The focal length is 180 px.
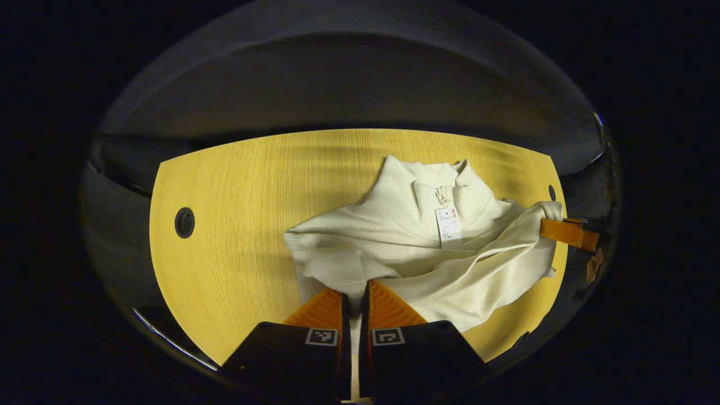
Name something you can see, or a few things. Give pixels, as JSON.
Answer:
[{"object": "hanging tag", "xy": [448, 227]}, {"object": "cream sweatshirt", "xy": [416, 247]}, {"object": "wooden table", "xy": [224, 242]}]

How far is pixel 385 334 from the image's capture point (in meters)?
0.064

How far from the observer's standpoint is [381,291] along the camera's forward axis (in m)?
0.121

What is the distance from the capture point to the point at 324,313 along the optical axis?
0.092m

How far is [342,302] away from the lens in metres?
0.108

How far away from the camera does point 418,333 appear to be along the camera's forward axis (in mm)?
61

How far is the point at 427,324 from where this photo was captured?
2.69 inches
